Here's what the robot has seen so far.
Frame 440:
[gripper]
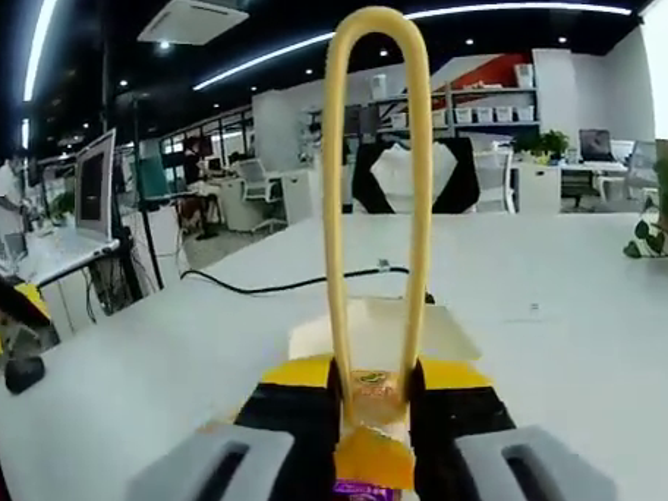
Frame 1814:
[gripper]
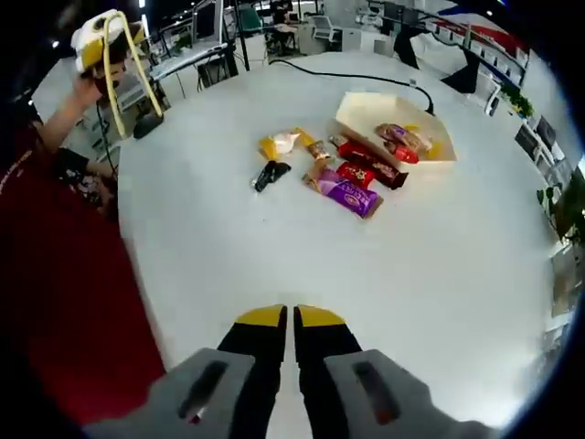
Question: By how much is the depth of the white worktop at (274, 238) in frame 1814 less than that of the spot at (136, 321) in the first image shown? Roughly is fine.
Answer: 0.29 metres

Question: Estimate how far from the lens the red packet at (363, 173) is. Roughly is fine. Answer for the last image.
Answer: 0.21 metres

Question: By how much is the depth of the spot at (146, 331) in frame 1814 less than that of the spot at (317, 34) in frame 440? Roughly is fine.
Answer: 3.21 metres

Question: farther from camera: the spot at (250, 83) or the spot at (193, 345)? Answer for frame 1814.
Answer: the spot at (250, 83)

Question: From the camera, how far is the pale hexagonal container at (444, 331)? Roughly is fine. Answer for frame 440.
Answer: 0.33 metres

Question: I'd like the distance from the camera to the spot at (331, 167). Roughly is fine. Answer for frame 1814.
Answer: 0.23 metres

